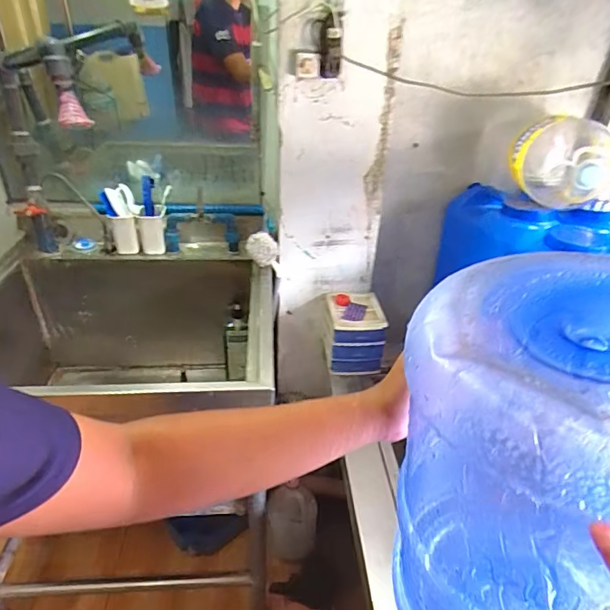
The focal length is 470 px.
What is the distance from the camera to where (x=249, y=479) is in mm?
421

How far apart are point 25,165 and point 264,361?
2.541 ft

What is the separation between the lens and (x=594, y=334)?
345mm

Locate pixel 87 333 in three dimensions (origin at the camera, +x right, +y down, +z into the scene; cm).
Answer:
(-62.3, 8.2, 134.1)

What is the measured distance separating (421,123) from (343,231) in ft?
1.07

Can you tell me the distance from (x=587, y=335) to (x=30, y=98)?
53.92 inches

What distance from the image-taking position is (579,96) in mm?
1195

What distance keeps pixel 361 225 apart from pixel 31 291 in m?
0.89

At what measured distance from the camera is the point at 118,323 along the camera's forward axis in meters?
1.33

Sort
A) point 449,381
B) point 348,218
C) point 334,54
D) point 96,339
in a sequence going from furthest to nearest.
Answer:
point 96,339
point 348,218
point 334,54
point 449,381

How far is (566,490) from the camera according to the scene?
0.25m

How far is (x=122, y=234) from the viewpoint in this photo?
4.027 ft

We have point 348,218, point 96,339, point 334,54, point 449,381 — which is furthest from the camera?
point 96,339

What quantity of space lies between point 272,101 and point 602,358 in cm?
107.8

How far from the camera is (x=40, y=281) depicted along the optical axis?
123.6cm

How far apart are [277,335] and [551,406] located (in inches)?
41.52

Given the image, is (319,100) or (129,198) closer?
(319,100)

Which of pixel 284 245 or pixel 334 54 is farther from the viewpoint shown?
pixel 284 245

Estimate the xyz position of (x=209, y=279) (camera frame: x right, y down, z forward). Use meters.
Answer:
(-0.263, -0.069, 1.287)

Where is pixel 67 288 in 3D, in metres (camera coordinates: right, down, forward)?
(-0.635, -0.045, 1.250)

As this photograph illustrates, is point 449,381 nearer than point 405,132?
Yes

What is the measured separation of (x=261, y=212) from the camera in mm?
1324

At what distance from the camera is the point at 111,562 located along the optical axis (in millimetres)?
1340
